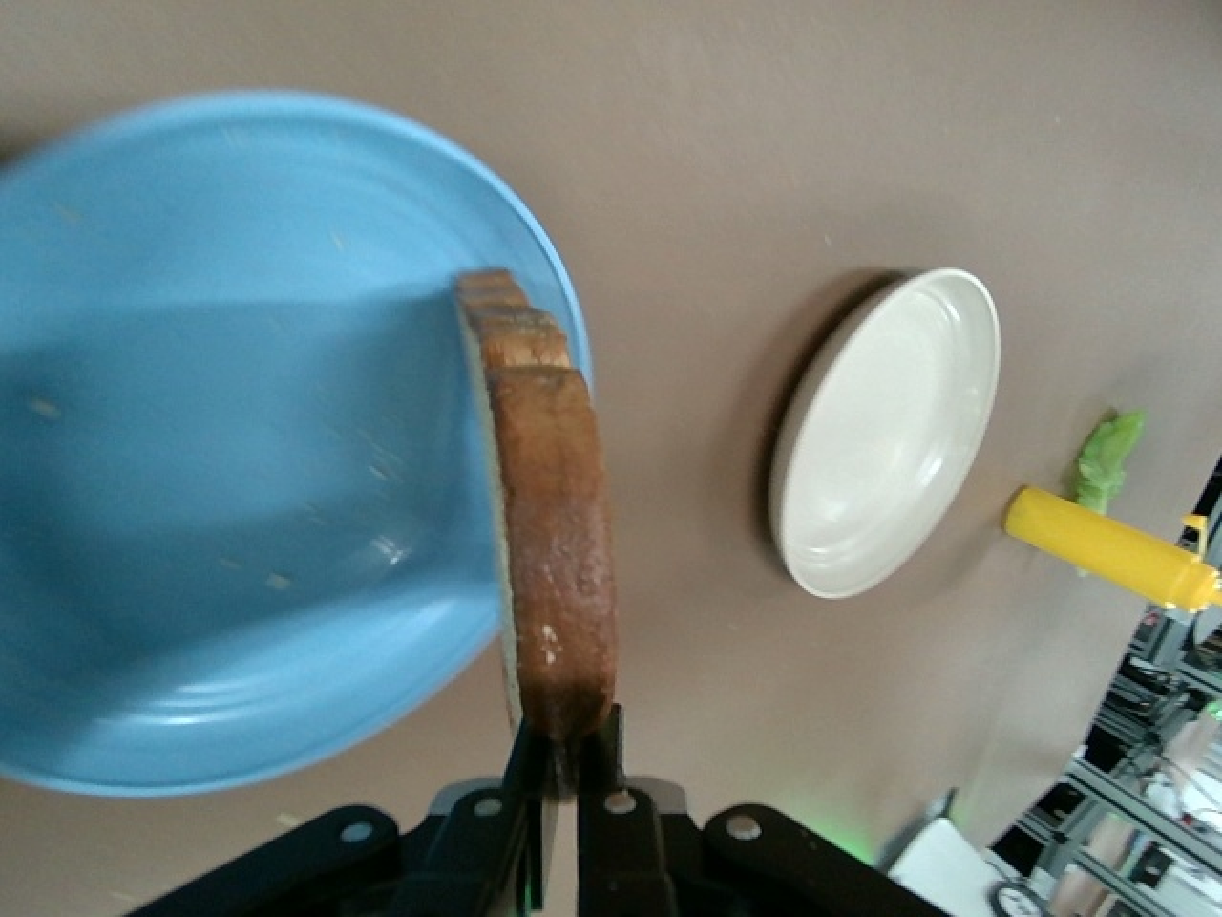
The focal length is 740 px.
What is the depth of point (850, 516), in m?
0.461
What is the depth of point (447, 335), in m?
0.245
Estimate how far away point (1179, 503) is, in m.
1.068
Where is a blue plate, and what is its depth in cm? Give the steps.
Location: (249, 568)
Edges: (294, 94), (294, 767)
Span in pixels = 767 − 94 = 673 px
Real span ≈ 19.9 cm
Distance from the camera = focal length × real span / span in pixels = 740 × 19.9 / 673 = 21.9 cm
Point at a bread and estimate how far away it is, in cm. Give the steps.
Location: (541, 428)
Edges: (495, 511), (605, 498)
Span in pixels = √((605 − 495)² + (511 − 498)²) = 111 px
Real span ≈ 2.0 cm
Distance from the camera = focal length × real span / span in pixels = 740 × 2.0 / 111 = 13.3 cm
